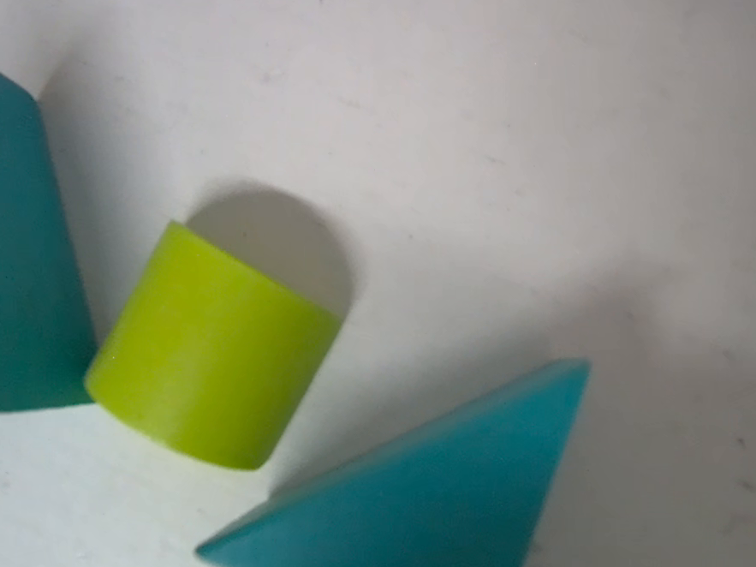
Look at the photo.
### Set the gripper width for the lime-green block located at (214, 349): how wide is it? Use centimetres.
3.1

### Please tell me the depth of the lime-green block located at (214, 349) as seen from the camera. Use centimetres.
9.1

